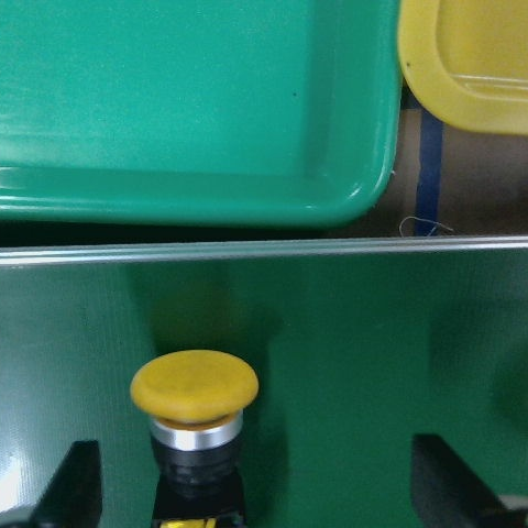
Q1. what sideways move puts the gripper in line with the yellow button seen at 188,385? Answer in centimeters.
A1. I'd say 1.9 centimeters left.

